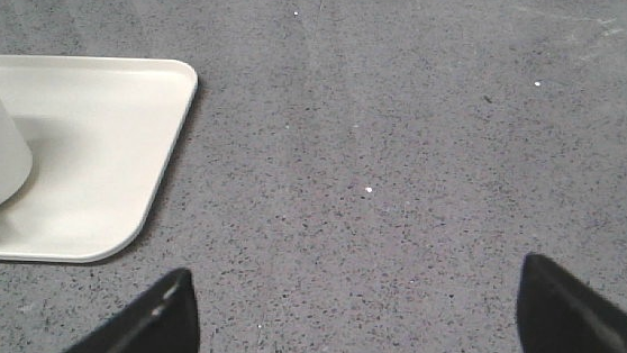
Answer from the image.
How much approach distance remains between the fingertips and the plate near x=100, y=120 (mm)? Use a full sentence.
Projected onto the approach axis, the distance from the fingertips to the plate comes to 354 mm.
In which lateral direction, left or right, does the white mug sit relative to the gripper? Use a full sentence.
With respect to the fingers, the white mug is located on the left.
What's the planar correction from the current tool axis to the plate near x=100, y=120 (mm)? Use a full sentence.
Aligning the claw with the plate near x=100, y=120 in the end effector's frame takes 220 mm to the left and 70 mm down.
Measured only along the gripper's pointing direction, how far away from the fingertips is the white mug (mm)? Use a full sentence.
In the pointing direction, the distance still to close between the jaws and the white mug is 277 mm.
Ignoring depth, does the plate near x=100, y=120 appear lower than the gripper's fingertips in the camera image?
No.
